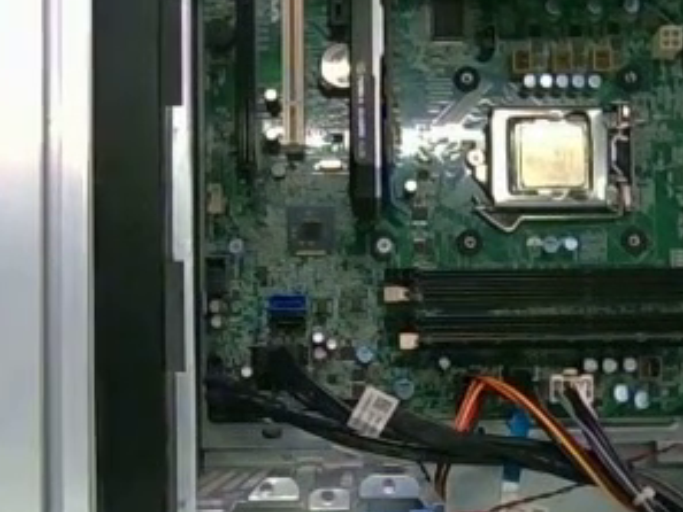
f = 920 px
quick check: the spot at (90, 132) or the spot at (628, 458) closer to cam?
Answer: spot at (90, 132)
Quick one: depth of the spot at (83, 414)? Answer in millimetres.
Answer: 427
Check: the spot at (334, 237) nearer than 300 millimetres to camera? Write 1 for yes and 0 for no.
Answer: 0
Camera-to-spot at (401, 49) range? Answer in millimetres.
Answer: 435
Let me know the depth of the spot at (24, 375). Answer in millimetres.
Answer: 431
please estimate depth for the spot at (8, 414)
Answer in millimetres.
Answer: 429
